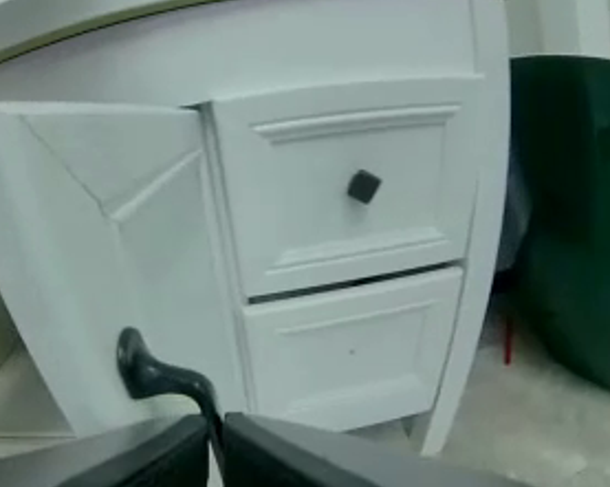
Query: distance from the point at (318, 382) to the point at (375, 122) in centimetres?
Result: 34.8
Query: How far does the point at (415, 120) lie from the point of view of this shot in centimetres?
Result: 34.2
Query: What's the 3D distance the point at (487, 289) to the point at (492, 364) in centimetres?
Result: 53.9
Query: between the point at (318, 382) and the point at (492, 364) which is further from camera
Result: point at (492, 364)
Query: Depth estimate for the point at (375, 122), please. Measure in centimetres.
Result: 33.1
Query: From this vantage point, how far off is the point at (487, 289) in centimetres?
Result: 48.4
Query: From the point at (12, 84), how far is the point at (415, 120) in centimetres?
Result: 40.5
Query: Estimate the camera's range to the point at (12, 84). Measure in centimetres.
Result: 22.2
